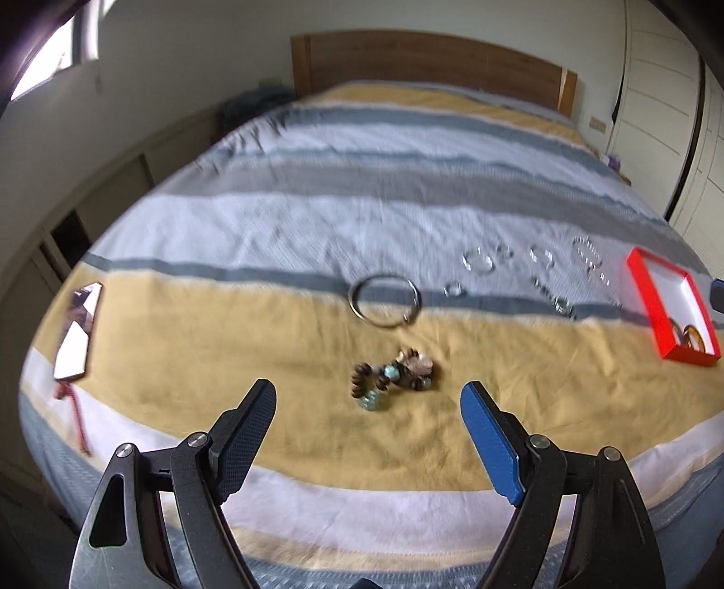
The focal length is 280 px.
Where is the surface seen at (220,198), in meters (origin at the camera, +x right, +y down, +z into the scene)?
(-0.256, -0.192, 0.408)

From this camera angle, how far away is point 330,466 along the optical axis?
0.569ft

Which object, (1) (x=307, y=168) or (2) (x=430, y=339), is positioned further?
(1) (x=307, y=168)

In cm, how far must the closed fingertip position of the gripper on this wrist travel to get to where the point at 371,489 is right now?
9.4

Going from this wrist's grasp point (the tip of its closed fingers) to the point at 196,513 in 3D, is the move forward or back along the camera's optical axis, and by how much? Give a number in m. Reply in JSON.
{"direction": "back", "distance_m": 0.090}

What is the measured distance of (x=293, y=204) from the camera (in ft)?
1.283

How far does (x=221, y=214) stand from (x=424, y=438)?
1.306ft

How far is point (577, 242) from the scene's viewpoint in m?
0.352

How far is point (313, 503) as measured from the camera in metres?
0.152

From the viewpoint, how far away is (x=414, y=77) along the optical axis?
1224 millimetres

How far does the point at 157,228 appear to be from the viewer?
0.346m

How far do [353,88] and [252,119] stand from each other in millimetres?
636

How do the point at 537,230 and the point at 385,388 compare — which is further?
the point at 537,230

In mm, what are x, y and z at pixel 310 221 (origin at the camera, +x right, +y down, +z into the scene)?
(-78, -118, 359)

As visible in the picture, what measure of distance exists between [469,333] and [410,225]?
0.583ft

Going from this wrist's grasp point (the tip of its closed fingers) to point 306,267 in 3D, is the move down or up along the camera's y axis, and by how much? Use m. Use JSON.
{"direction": "up", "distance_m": 0.079}

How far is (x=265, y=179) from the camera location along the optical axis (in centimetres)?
45.8

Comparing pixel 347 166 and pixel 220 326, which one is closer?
pixel 220 326

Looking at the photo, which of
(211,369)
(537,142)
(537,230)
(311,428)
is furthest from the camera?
(537,142)

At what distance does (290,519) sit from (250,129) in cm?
95.3

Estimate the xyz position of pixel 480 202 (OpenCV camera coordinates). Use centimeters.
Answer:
(18.5, -17.6, 41.0)

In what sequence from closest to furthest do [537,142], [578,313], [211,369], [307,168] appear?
[211,369], [578,313], [307,168], [537,142]

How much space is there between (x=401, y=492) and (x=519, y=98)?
2005 mm

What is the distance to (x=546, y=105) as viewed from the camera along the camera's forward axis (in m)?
1.165

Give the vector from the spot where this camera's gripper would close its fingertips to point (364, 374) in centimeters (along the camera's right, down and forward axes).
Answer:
(-0.3, 1.6, 8.2)

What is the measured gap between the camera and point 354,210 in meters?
0.382

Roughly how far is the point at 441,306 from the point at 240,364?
7.68 inches
